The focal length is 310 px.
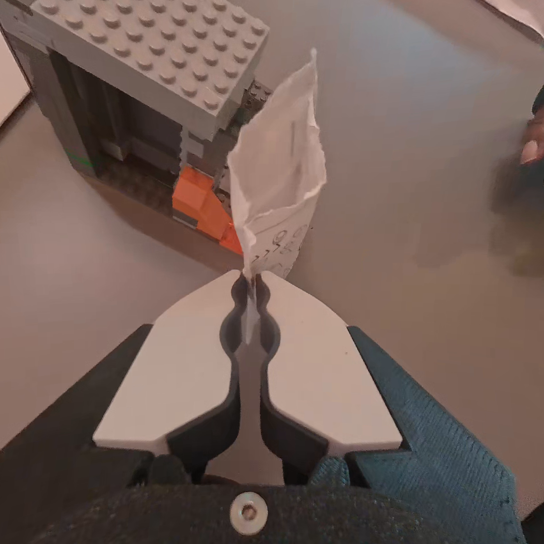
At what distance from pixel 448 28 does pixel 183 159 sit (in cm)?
33.5

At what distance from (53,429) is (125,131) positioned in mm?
162

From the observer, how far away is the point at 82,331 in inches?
6.34

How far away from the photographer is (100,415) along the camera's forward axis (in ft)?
0.206

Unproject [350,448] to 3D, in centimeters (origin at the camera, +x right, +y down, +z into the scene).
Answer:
(1.5, 3.6, 6.1)

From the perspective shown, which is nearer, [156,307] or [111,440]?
[111,440]

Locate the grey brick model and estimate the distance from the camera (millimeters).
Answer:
(146,32), 111 millimeters

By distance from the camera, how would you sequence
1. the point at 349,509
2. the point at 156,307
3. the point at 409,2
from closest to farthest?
the point at 349,509, the point at 156,307, the point at 409,2

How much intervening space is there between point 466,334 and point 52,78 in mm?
287

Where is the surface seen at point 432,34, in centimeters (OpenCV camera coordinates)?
(15.2, -22.5, 33.3)

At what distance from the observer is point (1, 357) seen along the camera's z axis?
0.146 m

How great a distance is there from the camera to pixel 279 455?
71 mm

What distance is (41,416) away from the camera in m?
0.062

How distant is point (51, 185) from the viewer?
0.586 feet

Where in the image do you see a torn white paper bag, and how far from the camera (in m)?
(278,166), 0.126 m

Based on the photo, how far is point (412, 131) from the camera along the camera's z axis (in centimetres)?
28.6

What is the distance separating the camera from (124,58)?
0.347 ft

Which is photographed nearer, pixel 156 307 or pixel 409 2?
pixel 156 307

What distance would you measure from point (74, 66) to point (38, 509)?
0.504 feet
